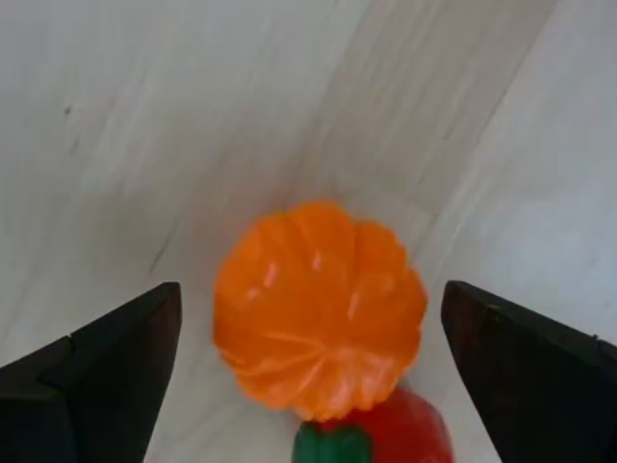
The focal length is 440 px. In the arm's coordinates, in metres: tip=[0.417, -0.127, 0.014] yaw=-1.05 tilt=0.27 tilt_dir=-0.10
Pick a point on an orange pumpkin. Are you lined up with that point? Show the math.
Orange pumpkin: pixel (320, 296)
Where the gripper would land: (301, 300)
Offset right in the image: about 0.000 m
Offset up in the image: about 0.007 m
Image right, in the arm's axes = (cos(yaw), sin(yaw)) = (cos(-1.05), sin(-1.05)) = (0.498, -0.867)
Image up, in the arm's axes = (-sin(yaw), cos(yaw)) = (0.867, 0.498)
Move = offset right * image right + offset up * image up = 0.000 * (0.498, -0.867) + 0.007 * (0.867, 0.498) = (0.006, 0.003) m
Target = tip + move = (0.417, -0.127) + (0.006, 0.003) = (0.423, -0.124) m
Length of the move = sqrt(0.006^2 + 0.003^2) = 0.007 m
Lined up (within 0.02 m)? 0.007 < 0.02, so yes
